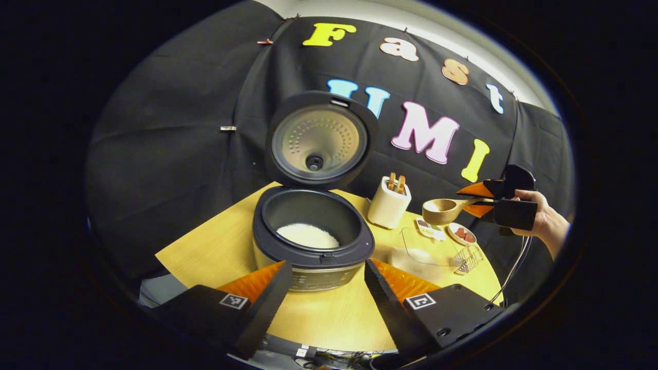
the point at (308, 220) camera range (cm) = 41.1
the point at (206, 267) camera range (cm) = 23.8
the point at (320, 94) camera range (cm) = 23.6
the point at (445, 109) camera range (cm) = 62.6
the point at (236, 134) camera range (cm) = 77.9
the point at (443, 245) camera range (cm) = 51.5
